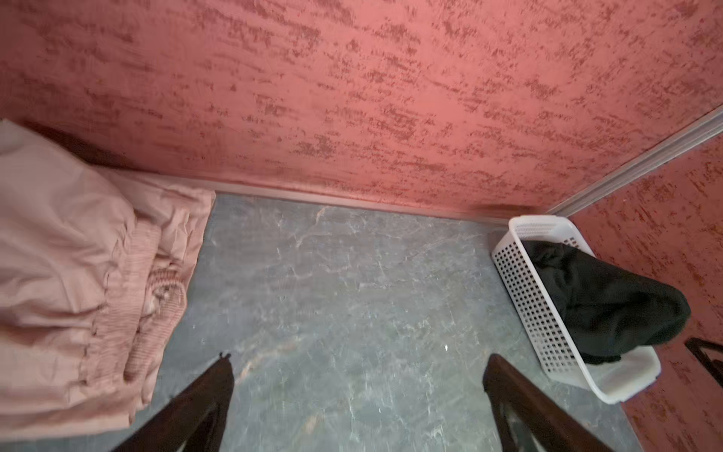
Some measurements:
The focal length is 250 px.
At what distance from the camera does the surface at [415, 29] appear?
31 cm
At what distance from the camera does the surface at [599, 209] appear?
71 cm
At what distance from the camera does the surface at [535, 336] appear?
55 cm
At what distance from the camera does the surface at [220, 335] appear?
36 cm
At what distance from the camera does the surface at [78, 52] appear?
29 cm
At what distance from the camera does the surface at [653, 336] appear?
50 cm
